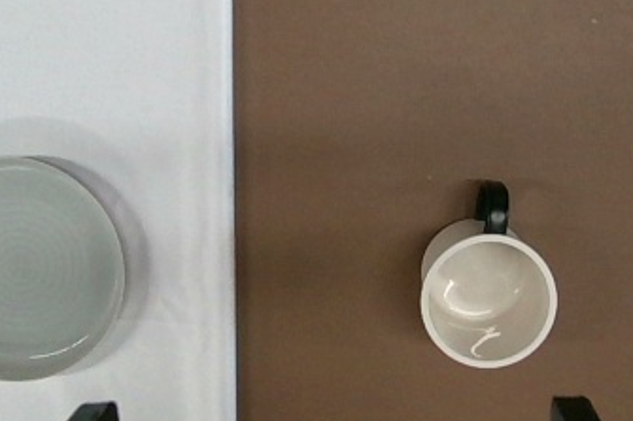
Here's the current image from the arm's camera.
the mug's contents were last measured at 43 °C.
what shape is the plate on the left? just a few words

round, partly cut off

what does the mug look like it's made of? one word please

ceramic

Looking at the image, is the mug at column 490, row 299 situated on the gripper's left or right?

Right.

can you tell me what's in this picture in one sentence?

a view from above of a pale mug with a black handle on a brown surface, next to a grey-green plate on a white surface, with two dark gripper tips at the bottom edge.

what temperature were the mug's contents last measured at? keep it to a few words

43 °C

